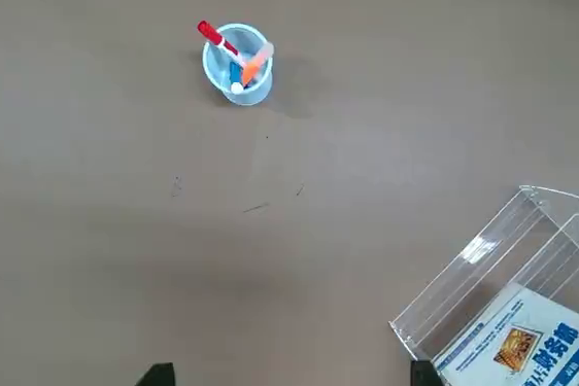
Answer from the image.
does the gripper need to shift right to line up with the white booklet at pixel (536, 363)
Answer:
yes
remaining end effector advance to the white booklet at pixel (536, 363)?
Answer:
300 mm
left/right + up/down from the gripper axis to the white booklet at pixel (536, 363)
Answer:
265 mm right / 147 mm down
